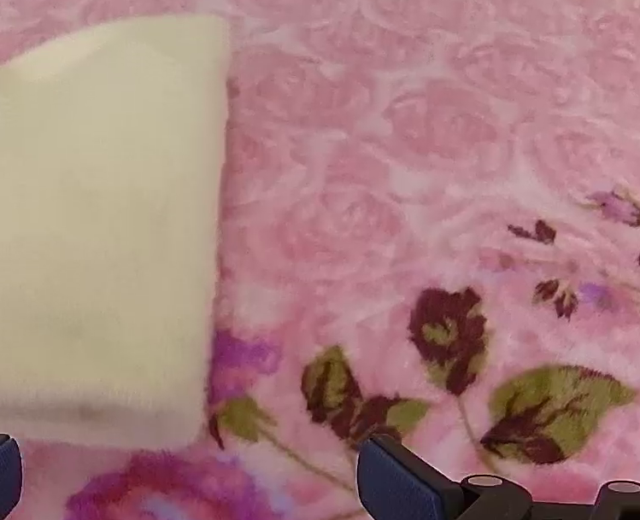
Operator: I'd like the distance from the camera to the surface at 222,335. Tell me briefly.
Robot: Approximately 0.296 metres.
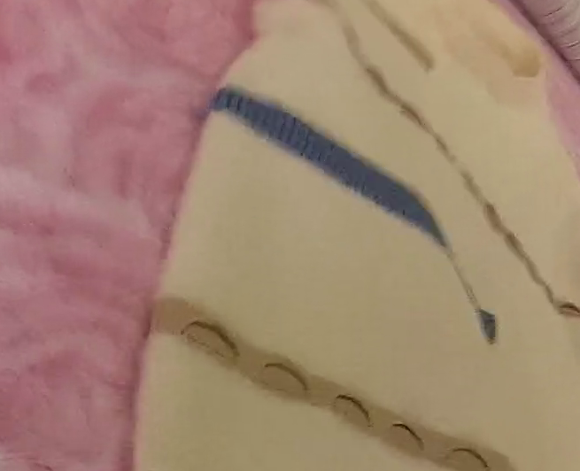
Operator: I'd like the distance from the camera to the surface at 156,360. Tell me briefly.
Robot: Approximately 0.218 metres.
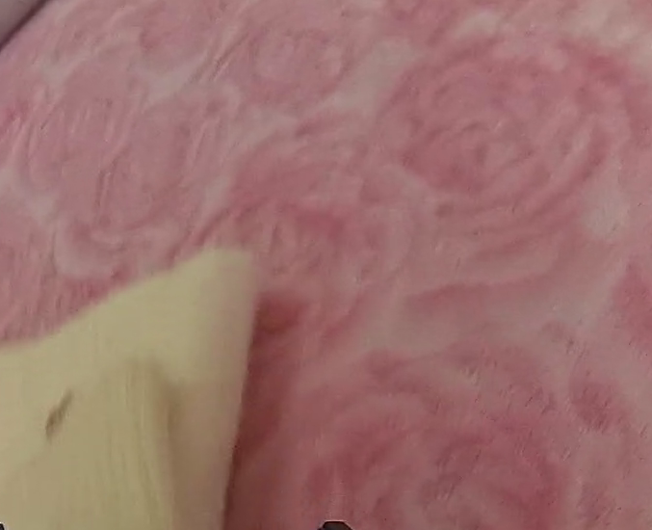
Operator: I'd like the distance from the camera to the surface at 387,424. Tell me briefly.
Robot: Approximately 0.203 metres.
